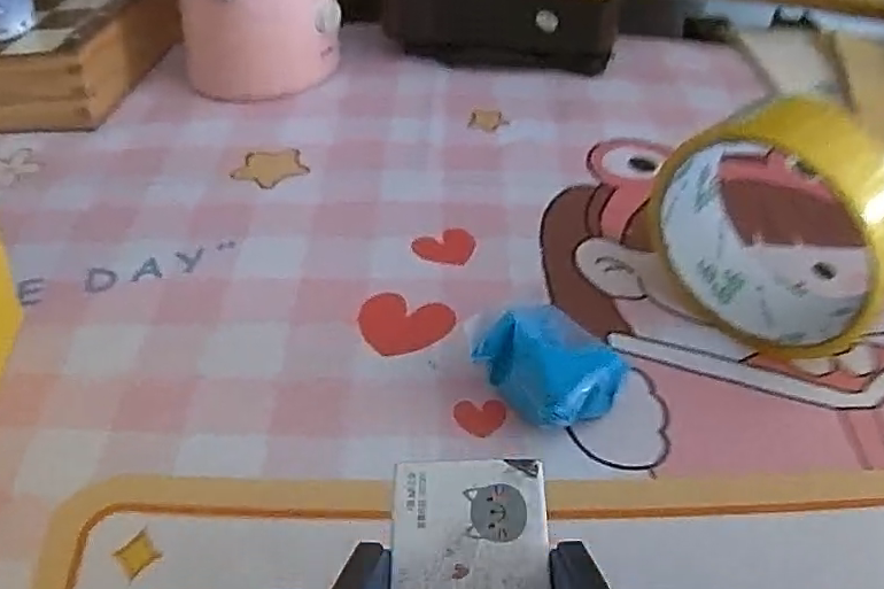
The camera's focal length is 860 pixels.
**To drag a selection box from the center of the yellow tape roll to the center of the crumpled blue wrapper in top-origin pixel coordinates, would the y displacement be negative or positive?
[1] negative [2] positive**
[2] positive

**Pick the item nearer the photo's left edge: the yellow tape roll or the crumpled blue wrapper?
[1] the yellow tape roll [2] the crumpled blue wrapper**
[2] the crumpled blue wrapper

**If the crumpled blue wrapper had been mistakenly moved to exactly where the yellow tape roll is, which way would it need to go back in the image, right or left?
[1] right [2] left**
[2] left

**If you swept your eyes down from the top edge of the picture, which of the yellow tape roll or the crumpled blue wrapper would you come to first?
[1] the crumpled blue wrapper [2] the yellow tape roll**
[2] the yellow tape roll

